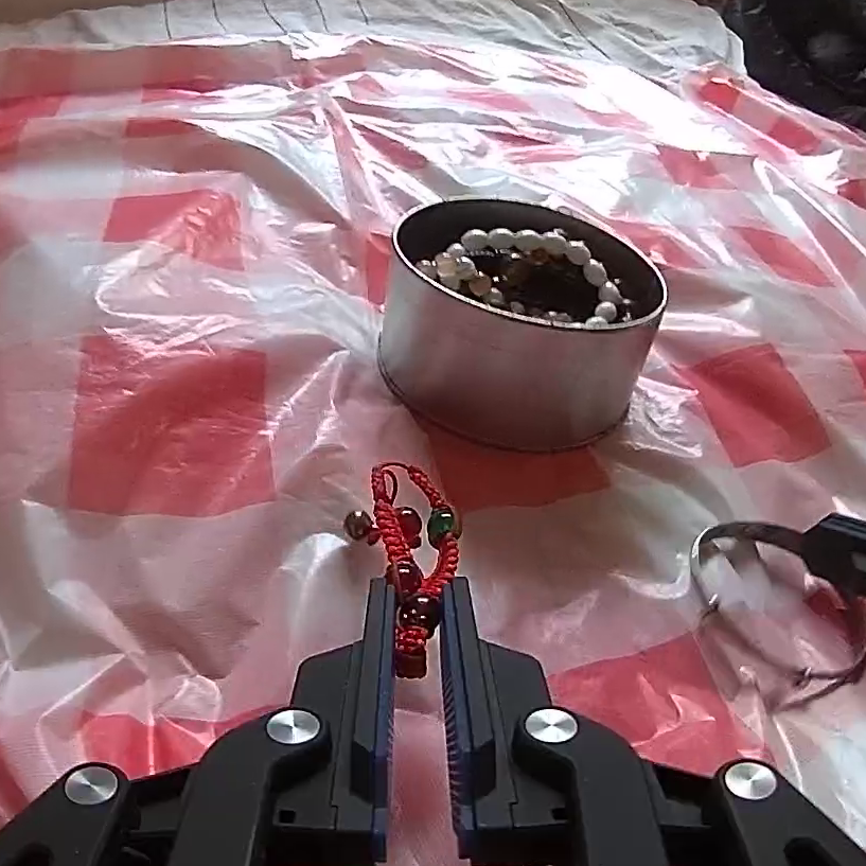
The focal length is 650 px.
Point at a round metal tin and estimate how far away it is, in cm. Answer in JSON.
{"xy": [520, 322], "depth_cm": 18.4}
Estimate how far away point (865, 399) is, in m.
0.25
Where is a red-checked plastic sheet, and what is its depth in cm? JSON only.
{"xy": [10, 403], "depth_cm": 15.9}
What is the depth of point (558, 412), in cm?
20.5
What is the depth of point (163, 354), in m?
0.18
